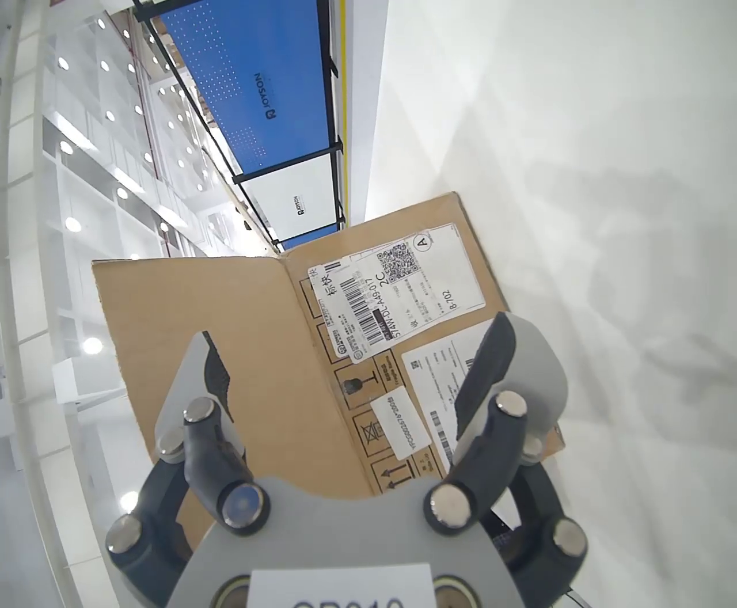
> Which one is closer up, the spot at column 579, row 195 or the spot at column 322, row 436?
the spot at column 579, row 195
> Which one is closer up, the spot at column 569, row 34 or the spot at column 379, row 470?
the spot at column 569, row 34
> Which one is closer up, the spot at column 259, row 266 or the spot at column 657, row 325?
the spot at column 657, row 325
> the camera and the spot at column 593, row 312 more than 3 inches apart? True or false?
true
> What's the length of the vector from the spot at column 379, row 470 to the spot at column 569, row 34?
10.4 inches
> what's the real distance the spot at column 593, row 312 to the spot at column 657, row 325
1.3 inches
